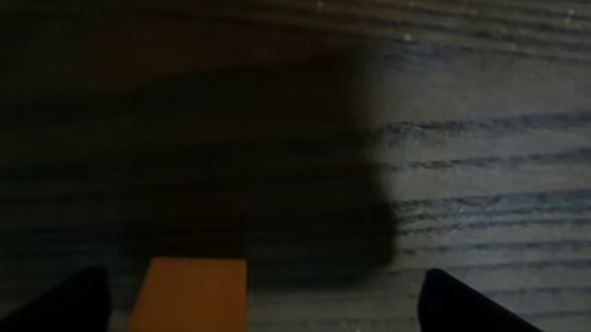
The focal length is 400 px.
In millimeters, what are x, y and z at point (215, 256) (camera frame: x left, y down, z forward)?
(22, 25, 107)

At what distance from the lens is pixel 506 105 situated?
0.10 meters

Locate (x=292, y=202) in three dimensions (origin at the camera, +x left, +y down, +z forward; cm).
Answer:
(0.1, 0.9, 10.3)

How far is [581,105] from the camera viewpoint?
0.10 metres

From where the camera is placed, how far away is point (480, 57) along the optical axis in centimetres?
9.5

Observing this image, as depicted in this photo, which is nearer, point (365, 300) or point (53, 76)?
point (53, 76)

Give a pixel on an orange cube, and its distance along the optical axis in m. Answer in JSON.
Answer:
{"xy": [188, 310], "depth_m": 0.090}

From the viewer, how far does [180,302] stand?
0.301ft

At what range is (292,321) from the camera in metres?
0.12

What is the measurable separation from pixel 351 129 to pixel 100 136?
6.1cm

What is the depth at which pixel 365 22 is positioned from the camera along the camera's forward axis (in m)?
0.09

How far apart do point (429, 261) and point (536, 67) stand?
0.184ft

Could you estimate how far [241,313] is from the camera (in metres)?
0.09

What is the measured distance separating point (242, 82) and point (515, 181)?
0.245 feet

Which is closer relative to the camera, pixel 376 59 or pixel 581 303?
pixel 376 59

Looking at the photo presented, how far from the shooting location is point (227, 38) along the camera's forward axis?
0.286 ft

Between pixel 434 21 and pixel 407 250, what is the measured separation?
6.0cm
